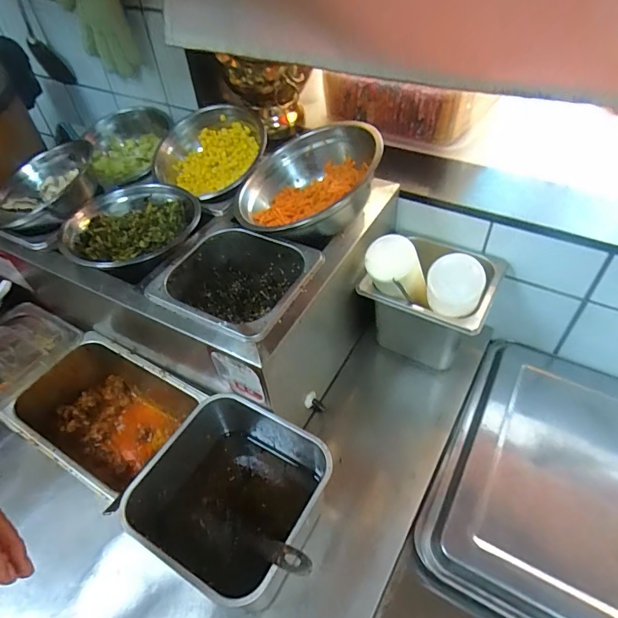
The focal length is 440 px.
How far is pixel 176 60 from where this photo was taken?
0.703 m

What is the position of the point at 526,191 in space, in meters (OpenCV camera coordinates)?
(0.388, -0.210, 0.787)

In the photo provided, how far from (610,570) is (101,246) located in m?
0.736

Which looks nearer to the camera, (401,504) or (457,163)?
(401,504)

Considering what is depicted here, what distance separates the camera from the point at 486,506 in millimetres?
542

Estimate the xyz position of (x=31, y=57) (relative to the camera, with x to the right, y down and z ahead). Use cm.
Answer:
(-57.4, -52.0, 91.1)

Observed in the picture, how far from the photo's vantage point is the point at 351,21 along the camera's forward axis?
32.80 inches

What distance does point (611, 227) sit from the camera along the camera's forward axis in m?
0.757

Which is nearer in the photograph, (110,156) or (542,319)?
(542,319)

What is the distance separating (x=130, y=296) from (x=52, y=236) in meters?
0.187

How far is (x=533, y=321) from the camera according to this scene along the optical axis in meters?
0.687

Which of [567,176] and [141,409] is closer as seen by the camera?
[141,409]

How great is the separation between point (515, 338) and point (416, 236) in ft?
0.787

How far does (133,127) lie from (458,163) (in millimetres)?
594

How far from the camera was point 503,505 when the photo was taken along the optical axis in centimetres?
54.0

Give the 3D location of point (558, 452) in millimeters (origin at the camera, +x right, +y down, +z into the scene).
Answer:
(333, 192, 589)

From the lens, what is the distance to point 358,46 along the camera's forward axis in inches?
35.67

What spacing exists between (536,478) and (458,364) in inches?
7.54

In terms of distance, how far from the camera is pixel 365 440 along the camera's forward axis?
638 millimetres

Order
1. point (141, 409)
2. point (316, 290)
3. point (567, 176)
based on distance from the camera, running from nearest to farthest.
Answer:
1. point (316, 290)
2. point (141, 409)
3. point (567, 176)

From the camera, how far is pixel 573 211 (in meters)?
0.779

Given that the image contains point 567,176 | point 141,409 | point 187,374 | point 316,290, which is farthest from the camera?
point 567,176

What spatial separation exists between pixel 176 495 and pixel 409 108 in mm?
660
